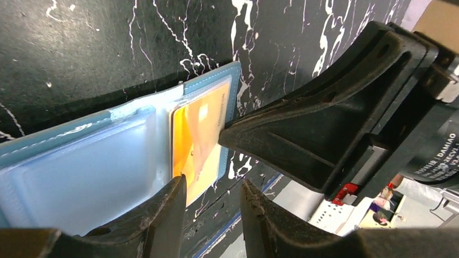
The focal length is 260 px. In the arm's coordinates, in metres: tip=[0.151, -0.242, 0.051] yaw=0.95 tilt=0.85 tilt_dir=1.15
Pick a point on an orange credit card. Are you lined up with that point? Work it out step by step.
Orange credit card: pixel (199, 117)
Where the gripper would land if lowered vertically: (177, 155)
Gap right in the image: about 0.021 m
Gap up in the image: about 0.019 m
Image right, in the arm's axes = (cos(yaw), sin(yaw)) = (cos(0.95), sin(0.95)) = (0.582, 0.813)
Image up, in the arm's axes = (-sin(yaw), cos(yaw)) = (-0.813, 0.582)
Move = gap right * image right + gap up * image up = 0.021 * (0.582, 0.813) + 0.019 * (-0.813, 0.582) = (-0.003, 0.028) m
New position = tip + move = (0.151, -0.242) + (-0.003, 0.028) = (0.148, -0.214) m
Distance to move = sqrt((-0.003)^2 + 0.028^2) = 0.028 m
Lined up (within 0.02 m)? 0.028 >= 0.02, so no
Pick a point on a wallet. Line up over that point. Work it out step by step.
Wallet: pixel (63, 178)
Where the gripper would land if lowered vertically: (177, 155)
Gap right in the image: about -0.059 m
Gap up in the image: about 0.026 m, ignoring height (the point only appears below the landing spot because of the viewpoint)
Image right, in the arm's axes = (cos(yaw), sin(yaw)) = (cos(0.95), sin(0.95)) = (0.582, 0.813)
Image up, in the arm's axes = (-sin(yaw), cos(yaw)) = (-0.813, 0.582)
Move = gap right * image right + gap up * image up = -0.059 * (0.582, 0.813) + 0.026 * (-0.813, 0.582) = (-0.055, -0.033) m
New position = tip + move = (0.151, -0.242) + (-0.055, -0.033) = (0.096, -0.275) m
Distance to move = sqrt((-0.055)^2 + (-0.033)^2) = 0.064 m
Lined up already (within 0.02 m)? 0.064 >= 0.02, so no
